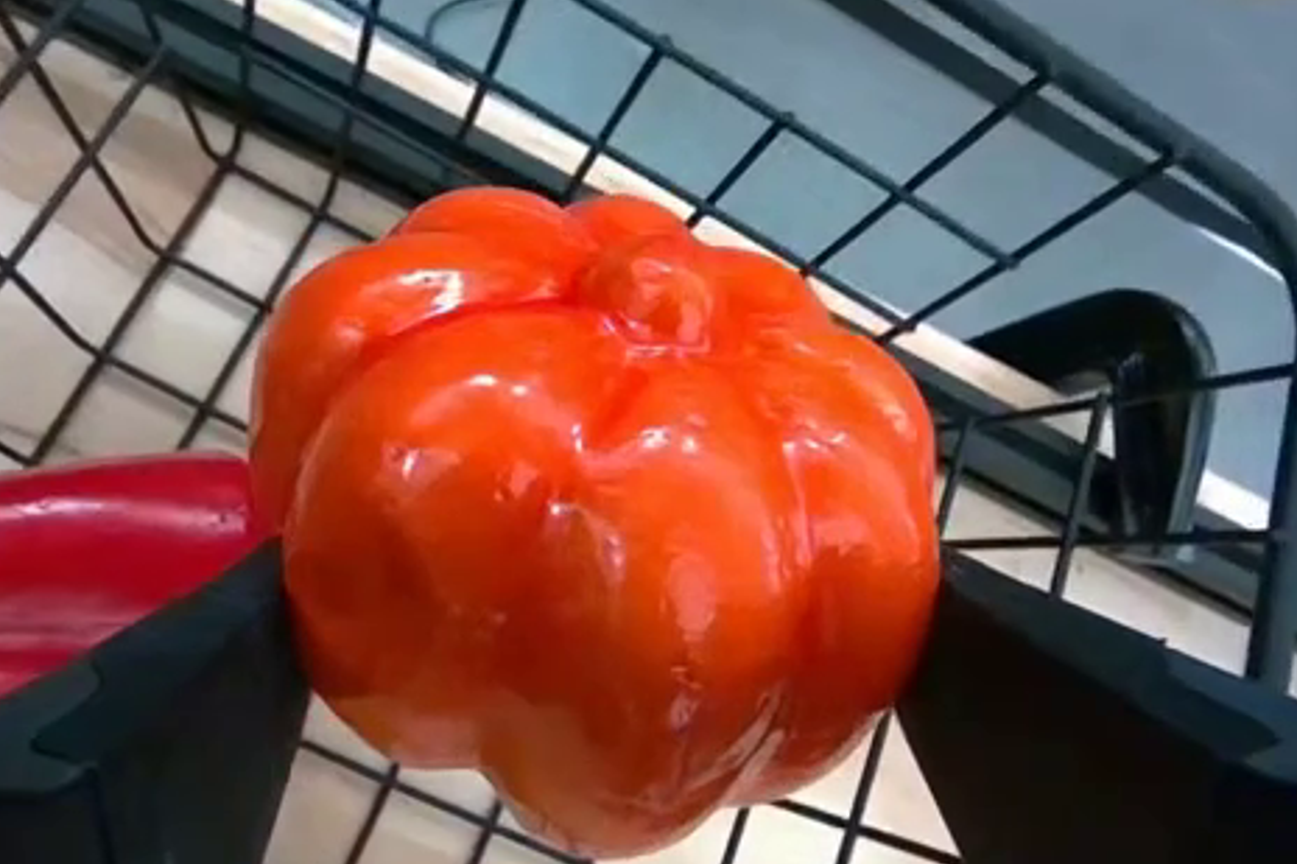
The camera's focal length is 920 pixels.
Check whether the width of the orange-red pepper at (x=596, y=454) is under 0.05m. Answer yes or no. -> no
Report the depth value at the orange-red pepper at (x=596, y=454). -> It's 8cm away.
